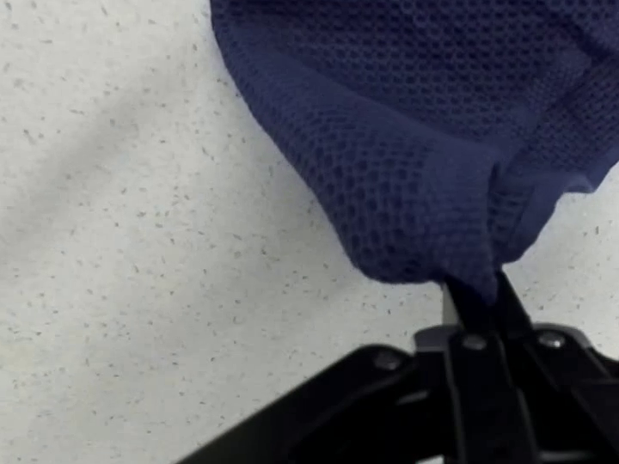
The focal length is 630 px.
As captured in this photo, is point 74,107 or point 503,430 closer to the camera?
point 503,430

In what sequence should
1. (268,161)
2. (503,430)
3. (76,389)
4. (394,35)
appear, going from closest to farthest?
(503,430), (394,35), (268,161), (76,389)

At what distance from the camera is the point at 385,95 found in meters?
0.282

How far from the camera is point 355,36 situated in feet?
0.886

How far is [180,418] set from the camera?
0.369 meters

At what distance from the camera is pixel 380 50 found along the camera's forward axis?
27.2 cm

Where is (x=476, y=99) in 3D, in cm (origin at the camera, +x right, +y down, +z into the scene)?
(7.6, -6.0, 28.1)

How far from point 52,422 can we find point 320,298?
17.1 cm

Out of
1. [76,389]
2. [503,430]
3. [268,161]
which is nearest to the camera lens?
[503,430]

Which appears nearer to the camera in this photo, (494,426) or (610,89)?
(494,426)

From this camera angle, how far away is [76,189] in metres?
0.300

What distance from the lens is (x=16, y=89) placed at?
278mm

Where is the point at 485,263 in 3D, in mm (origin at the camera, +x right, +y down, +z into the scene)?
(43, 8, 150)

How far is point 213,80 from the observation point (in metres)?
0.278

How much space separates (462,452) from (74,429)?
1.093ft

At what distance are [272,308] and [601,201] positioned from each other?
0.180m

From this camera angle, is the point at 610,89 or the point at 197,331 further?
the point at 197,331

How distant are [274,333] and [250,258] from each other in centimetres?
4.9

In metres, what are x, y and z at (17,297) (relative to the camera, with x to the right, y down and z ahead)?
(-0.145, 0.033, 0.327)

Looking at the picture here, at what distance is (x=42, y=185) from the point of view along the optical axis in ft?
0.981

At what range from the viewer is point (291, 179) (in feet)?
0.986

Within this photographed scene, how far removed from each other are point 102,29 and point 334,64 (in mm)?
96

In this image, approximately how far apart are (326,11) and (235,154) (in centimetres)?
7.5
